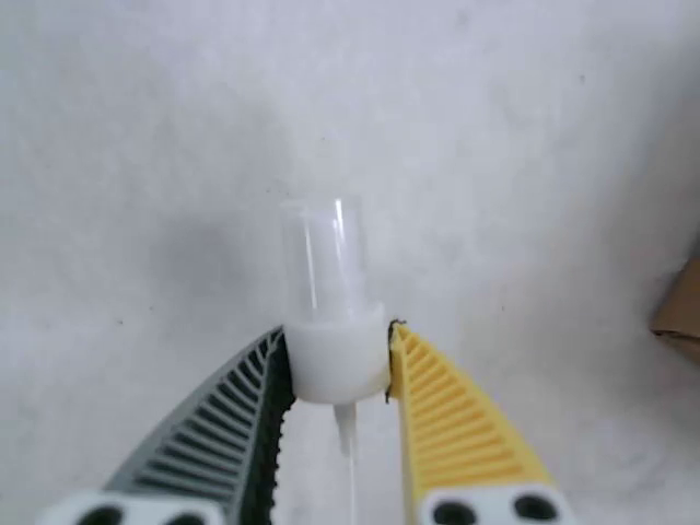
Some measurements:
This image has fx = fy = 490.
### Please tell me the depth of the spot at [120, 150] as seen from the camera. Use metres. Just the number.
0.136

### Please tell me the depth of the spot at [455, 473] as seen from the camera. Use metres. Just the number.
0.085

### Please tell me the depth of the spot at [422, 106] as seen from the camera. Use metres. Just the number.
0.147

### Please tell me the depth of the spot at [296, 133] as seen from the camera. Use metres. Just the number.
0.142

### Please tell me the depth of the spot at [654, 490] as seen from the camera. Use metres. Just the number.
0.160

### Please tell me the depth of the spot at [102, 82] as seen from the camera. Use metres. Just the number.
0.135

